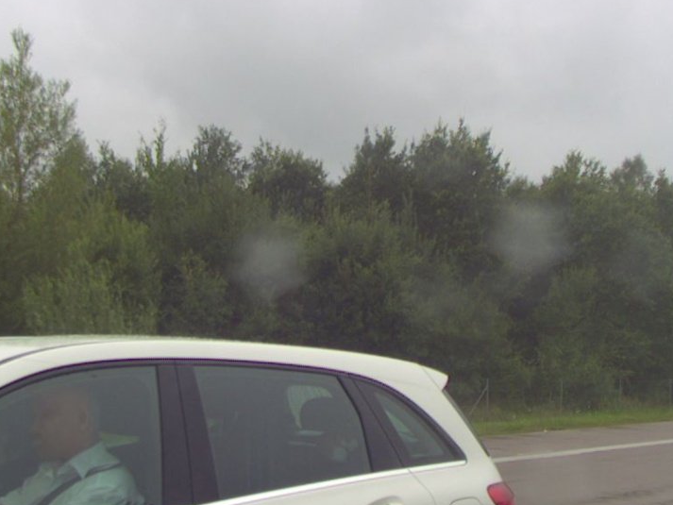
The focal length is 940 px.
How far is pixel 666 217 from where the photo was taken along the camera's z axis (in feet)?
204

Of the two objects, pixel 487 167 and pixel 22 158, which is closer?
pixel 22 158

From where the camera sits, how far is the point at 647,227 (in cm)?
5273

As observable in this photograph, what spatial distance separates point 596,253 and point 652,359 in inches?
264

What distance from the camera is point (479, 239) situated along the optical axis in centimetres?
5112

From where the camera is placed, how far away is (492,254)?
52.4 meters

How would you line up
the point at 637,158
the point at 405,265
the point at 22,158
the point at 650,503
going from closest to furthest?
the point at 650,503
the point at 22,158
the point at 405,265
the point at 637,158

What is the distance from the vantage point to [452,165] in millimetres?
50325

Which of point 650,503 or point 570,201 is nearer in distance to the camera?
point 650,503

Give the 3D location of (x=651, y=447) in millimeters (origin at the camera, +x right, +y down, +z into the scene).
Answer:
(5183, 3126, 15758)

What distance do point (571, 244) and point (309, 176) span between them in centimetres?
1453

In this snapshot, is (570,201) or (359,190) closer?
(359,190)

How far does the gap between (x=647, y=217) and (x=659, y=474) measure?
1721 inches

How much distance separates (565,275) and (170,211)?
2454 centimetres

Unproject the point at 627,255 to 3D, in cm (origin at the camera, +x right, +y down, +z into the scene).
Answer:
(1582, 27, 5314)

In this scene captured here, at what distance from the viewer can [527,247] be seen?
52653mm

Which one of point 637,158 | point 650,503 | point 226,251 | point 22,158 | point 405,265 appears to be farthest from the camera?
point 637,158

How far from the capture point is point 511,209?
1991 inches

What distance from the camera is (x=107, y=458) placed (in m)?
3.82

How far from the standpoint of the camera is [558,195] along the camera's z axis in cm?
5785

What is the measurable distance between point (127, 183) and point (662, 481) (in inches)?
1669

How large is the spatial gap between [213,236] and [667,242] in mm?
30098

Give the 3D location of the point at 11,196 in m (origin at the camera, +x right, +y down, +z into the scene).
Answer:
(-8.14, -1.36, 23.16)
